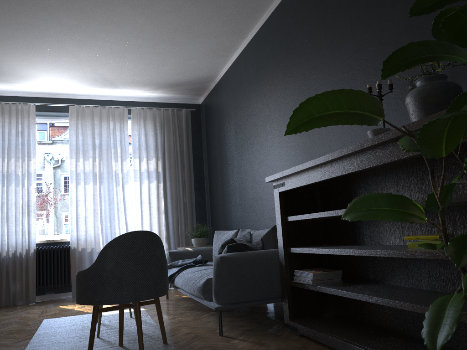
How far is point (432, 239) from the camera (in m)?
1.939
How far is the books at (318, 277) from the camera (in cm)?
284.9
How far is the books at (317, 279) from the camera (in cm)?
285.5
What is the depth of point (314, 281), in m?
2.847
